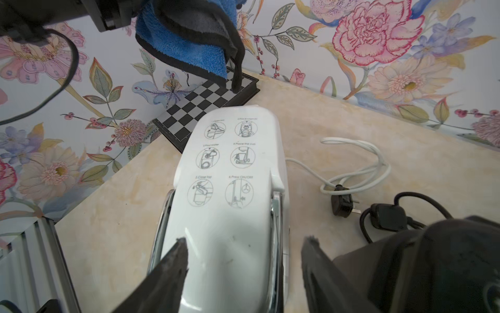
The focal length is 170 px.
Please give the horizontal and the vertical move that line up the jaws with the blue cloth at (204, 56). Measure in m. Digits only. Use signs: + is right and down.

[-0.038, -0.087]

Which side would I find the black plug at (342, 205) on relative to my fingers, left or right?

right

By how much should the gripper move forward to bring its tips level with the blue cloth at (204, 56) in m? Digits only.

0.113

Tell me the along-axis distance from the gripper's tips to the black plug at (342, 205). Measure in m. Digits only.

0.173

